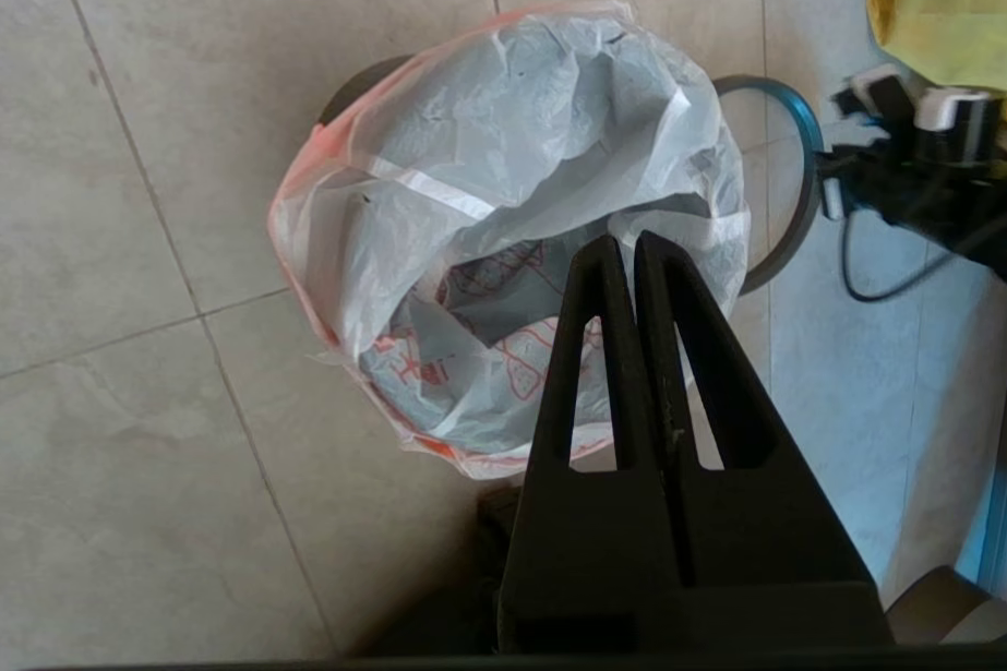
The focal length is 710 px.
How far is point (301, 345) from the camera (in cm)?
62.8
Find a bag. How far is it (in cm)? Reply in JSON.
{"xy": [538, 140], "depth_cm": 38.2}
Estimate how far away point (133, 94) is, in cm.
51.1
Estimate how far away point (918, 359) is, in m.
1.09
